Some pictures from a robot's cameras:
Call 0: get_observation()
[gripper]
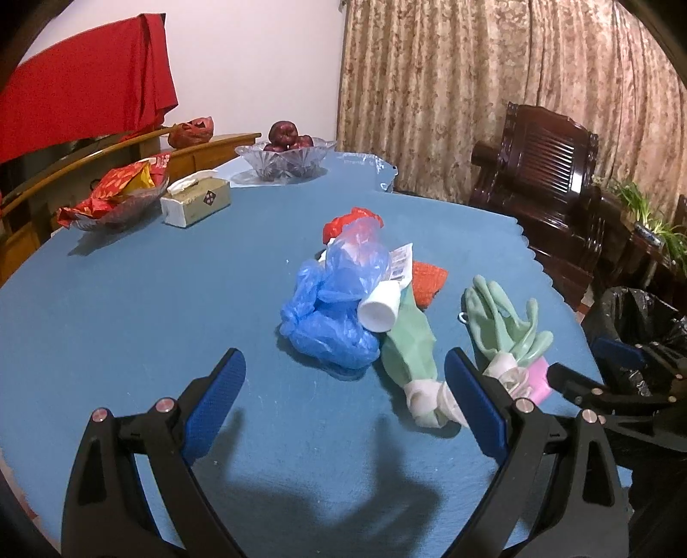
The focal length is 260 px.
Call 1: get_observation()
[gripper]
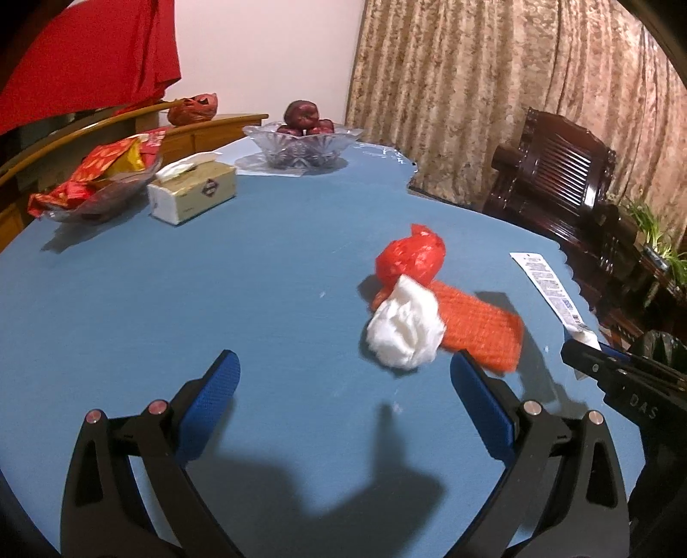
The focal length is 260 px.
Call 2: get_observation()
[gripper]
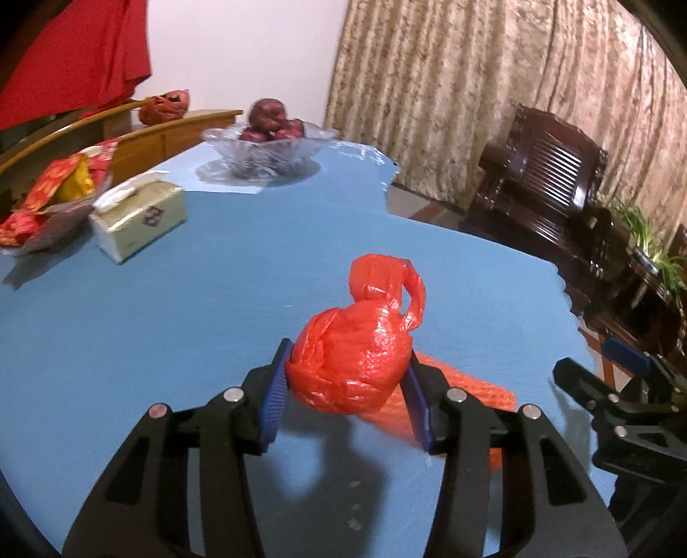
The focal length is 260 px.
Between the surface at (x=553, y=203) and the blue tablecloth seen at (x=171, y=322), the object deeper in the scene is the surface at (x=553, y=203).
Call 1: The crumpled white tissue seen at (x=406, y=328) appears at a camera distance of 0.160 meters.
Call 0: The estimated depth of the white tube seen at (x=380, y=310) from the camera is 0.173 meters.
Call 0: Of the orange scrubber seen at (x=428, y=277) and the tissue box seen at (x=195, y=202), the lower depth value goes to the orange scrubber.
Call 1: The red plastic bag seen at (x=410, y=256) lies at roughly 0.198 meters from the camera.
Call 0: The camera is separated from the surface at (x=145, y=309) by 0.230 meters.
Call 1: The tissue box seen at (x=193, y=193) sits 0.296 meters from the camera.
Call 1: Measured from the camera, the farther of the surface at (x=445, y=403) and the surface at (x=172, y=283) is the surface at (x=172, y=283).
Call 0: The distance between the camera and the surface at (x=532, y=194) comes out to 1.342 meters.
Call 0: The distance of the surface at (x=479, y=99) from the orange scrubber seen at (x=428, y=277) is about 2.053 meters.
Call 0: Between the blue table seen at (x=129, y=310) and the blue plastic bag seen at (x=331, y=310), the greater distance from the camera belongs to the blue table.
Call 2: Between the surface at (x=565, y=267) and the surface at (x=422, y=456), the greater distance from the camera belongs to the surface at (x=565, y=267).
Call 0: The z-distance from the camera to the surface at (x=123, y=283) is 0.263 meters.
